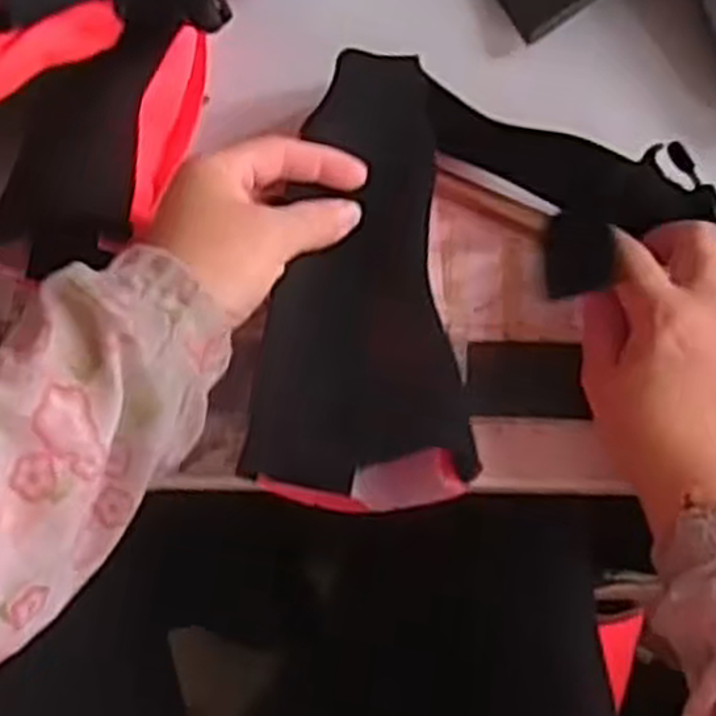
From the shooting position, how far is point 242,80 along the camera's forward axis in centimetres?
57.0

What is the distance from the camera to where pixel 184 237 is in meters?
0.420

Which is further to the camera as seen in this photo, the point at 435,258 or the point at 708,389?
the point at 435,258

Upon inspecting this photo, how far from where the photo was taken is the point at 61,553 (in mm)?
385

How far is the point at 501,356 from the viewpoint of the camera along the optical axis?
20.66 inches

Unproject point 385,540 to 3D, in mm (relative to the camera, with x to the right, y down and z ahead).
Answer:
(20, 135, 802)

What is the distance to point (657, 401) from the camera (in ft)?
1.504

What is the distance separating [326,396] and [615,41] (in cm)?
26.9

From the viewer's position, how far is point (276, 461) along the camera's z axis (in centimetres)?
44.3

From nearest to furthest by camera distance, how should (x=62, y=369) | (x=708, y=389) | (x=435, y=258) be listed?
(x=62, y=369) < (x=708, y=389) < (x=435, y=258)

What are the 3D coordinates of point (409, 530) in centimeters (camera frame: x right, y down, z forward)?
(3.8, 12.7, 80.3)

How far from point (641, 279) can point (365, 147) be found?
141 millimetres

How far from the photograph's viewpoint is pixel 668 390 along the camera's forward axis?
17.95 inches

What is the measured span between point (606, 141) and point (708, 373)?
158 mm

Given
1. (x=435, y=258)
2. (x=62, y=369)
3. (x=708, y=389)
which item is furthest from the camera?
(x=435, y=258)

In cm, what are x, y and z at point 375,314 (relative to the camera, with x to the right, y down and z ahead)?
(0.8, -2.1, 47.1)

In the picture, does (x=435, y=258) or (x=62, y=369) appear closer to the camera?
(x=62, y=369)

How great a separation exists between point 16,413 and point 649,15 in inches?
15.69

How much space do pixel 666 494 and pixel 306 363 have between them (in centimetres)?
16.7

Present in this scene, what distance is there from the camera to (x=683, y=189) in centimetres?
51.0

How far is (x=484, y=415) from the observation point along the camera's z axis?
0.518 meters

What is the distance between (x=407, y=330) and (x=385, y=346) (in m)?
0.012
